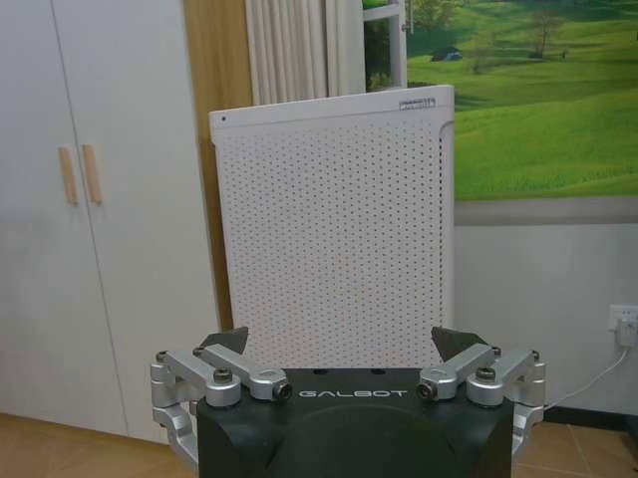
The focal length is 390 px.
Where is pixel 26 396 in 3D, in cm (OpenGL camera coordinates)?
(-106.9, -55.4, -142.0)

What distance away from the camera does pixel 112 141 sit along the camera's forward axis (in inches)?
42.40

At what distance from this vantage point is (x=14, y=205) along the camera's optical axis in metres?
1.233

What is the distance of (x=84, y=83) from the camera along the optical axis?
3.496 ft

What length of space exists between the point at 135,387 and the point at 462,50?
1481 mm

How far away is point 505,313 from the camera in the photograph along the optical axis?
1.334 m

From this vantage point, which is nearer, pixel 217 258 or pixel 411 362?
pixel 411 362

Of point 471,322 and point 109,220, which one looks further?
point 471,322

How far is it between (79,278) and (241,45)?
0.885 metres

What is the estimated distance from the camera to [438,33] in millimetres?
1221

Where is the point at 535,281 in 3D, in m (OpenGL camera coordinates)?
(0.710, -0.120, -1.283)

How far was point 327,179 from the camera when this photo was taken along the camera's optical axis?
2.903ft

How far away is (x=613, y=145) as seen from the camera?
1.138 m

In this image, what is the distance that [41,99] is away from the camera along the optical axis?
1.114m

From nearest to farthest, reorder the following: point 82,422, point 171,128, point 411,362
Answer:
point 411,362 < point 171,128 < point 82,422

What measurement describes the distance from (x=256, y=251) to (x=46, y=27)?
84.9 centimetres

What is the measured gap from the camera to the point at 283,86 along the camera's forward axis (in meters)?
1.242

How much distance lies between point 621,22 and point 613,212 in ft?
1.736

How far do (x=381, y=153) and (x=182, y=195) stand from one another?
0.540 meters

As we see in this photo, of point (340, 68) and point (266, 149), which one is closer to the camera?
point (266, 149)

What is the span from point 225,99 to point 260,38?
0.879 feet

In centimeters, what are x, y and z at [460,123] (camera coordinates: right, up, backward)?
(45.0, 39.0, -125.5)

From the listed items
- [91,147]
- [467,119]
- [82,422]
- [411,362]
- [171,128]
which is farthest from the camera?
[82,422]
